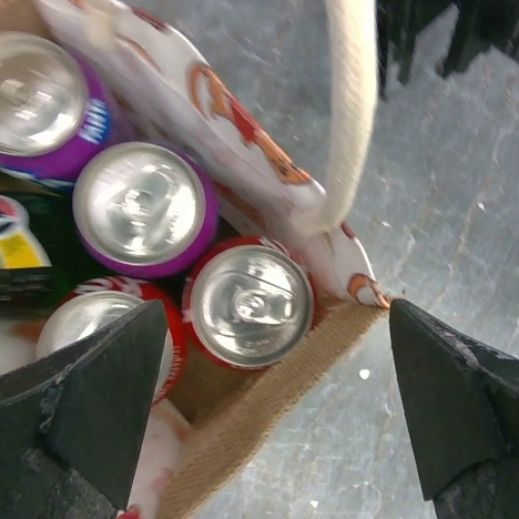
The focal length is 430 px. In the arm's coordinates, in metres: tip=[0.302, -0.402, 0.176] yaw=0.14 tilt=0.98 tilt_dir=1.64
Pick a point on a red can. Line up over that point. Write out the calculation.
Red can: at (242, 304)
Where the gripper would land: (266, 304)
Gap right in the picture ≈ -0.010 m
Gap up in the picture ≈ 0.000 m
Picture right, in the arm's axes = (cos(yaw), sin(yaw)) = (cos(0.14), sin(0.14)) = (0.990, 0.140)
Picture up, in the arm's axes = (-sin(yaw), cos(yaw)) = (-0.140, 0.990)
Move = gap right × picture right + gap up × picture up = -0.010 × (0.990, 0.140) + 0.000 × (-0.140, 0.990) = (-0.010, -0.001) m
Goal = tip + move = (0.302, -0.402) + (-0.010, -0.001) = (0.292, -0.403) m
Length of the move = √((-0.010)² + (-0.001)²) = 0.010 m
Already lined up (within 0.02 m)? 0.010 < 0.02, so yes
